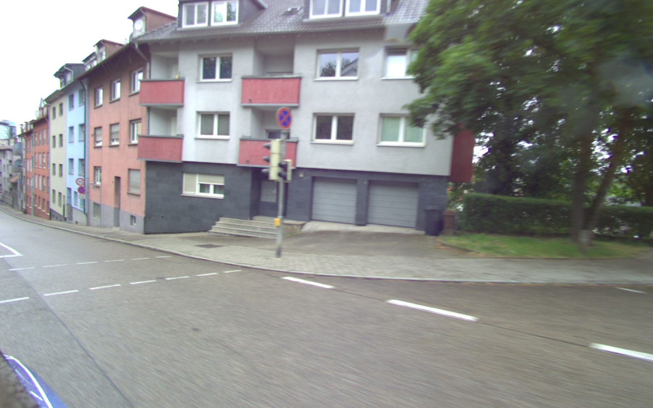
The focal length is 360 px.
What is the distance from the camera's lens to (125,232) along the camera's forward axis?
839 inches

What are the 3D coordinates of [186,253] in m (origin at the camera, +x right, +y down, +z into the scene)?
(-4.64, 1.61, 11.96)

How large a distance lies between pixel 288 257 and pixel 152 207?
38.0ft

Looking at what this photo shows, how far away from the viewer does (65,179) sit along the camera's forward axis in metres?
33.5

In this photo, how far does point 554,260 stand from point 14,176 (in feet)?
302

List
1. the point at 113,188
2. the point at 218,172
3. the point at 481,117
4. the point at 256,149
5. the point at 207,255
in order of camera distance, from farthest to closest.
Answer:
the point at 113,188
the point at 218,172
the point at 256,149
the point at 207,255
the point at 481,117

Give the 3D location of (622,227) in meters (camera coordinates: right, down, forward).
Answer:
(10.03, 0.77, 12.31)

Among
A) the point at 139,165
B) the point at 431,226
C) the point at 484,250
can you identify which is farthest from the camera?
the point at 139,165

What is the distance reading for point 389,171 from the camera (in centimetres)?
1498

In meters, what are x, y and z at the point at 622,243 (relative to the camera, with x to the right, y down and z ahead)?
(9.40, 1.21, 11.52)

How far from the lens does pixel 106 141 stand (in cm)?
2450

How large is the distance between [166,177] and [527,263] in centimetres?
1646

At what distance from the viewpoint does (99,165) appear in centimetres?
2581

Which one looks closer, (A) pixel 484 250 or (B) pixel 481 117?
(B) pixel 481 117

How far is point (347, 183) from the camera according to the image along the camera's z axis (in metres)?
16.1

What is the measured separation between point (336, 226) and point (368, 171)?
8.71ft

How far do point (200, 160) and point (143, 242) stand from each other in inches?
180

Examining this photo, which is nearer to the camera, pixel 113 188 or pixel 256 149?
pixel 256 149

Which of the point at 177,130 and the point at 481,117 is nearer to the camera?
the point at 481,117

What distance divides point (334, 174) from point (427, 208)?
427 cm

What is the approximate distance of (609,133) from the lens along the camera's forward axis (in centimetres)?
1243

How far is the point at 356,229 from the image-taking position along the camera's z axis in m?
15.0

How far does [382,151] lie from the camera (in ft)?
49.2
